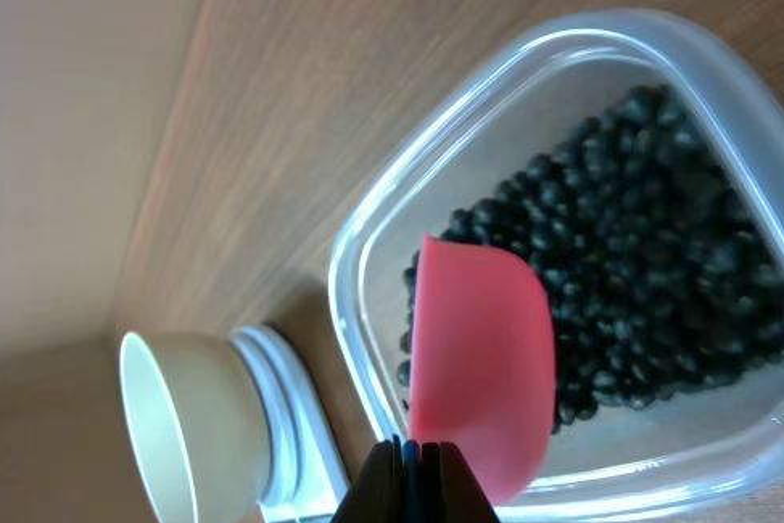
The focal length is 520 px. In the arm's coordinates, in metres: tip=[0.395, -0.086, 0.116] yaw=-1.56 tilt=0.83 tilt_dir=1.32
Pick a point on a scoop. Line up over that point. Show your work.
Scoop: at (511, 375)
Spot straight below the gripper: (531, 405)
Offset right in the picture ≈ -0.006 m
Offset up in the picture ≈ 0.005 m
Picture right, in the arm's axes = (cos(yaw), sin(yaw)) = (cos(-1.56), sin(-1.56)) = (0.011, -1.000)
Picture up, in the arm's axes = (-sin(yaw), cos(yaw)) = (1.000, 0.011)
Move = offset right × picture right + offset up × picture up = -0.006 × (0.011, -1.000) + 0.005 × (1.000, 0.011) = (0.005, 0.006) m
Target = tip + move = (0.395, -0.086) + (0.005, 0.006) = (0.400, -0.080) m
Distance to move = √(0.005² + 0.006²) = 0.008 m
Already lined up (within 0.02 m)? 0.008 < 0.02, so yes
